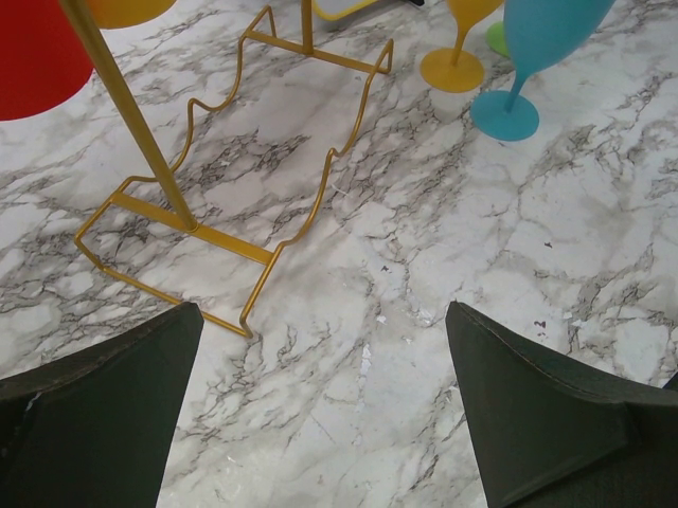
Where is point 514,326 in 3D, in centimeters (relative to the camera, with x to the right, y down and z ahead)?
(14.3, 5.6, 34.4)

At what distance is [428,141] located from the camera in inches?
17.11

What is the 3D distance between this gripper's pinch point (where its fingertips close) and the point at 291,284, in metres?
0.213

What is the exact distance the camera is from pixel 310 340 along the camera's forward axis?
0.337 metres

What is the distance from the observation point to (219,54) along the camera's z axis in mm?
496

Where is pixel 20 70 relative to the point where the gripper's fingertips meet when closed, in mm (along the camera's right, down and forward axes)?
(-147, -109, 47)

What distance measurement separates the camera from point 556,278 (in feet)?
1.193

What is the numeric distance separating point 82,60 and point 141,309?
19.8cm

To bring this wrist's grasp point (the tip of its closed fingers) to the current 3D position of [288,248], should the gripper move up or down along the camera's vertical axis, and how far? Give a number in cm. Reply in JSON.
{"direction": "up", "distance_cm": 2.9}

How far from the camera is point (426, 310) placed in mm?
349

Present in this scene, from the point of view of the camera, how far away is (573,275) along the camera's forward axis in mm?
365

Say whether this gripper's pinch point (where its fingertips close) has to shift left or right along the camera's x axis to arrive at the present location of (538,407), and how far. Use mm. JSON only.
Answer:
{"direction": "right", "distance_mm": 46}

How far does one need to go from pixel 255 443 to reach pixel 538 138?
1.321 ft

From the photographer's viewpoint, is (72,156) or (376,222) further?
(72,156)

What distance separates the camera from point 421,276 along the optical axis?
36.3 cm

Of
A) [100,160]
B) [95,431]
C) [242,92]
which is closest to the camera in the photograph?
[95,431]

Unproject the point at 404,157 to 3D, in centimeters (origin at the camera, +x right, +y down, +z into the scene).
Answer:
(6.3, -10.4, 42.5)

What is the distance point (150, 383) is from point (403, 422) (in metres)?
0.239

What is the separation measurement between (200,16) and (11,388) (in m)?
0.581

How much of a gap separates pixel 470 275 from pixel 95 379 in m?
0.324

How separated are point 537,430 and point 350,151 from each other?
375 mm

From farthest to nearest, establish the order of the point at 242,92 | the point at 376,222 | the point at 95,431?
the point at 242,92, the point at 376,222, the point at 95,431

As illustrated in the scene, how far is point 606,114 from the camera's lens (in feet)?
1.493

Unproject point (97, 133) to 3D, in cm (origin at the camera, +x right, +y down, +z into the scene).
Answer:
(-26.0, -13.3, 43.7)

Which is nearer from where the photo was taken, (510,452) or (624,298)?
(510,452)

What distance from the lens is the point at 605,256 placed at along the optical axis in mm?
374

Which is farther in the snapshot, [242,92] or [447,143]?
[242,92]
